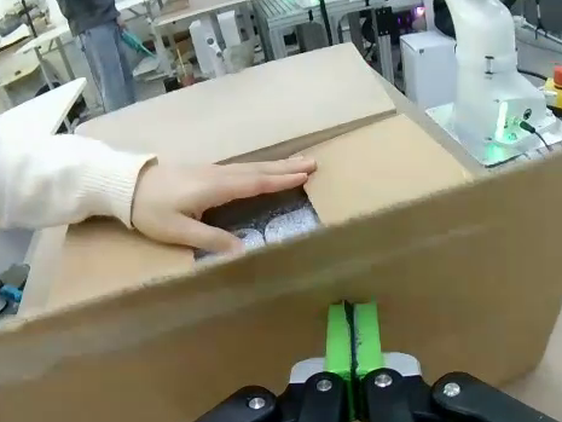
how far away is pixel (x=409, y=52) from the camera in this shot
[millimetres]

1979 millimetres

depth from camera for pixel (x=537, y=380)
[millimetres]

277 millimetres

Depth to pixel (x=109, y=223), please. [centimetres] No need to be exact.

39 centimetres

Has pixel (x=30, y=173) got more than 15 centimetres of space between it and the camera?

yes

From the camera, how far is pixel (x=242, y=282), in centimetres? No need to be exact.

14 centimetres

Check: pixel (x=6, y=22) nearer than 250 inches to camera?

yes

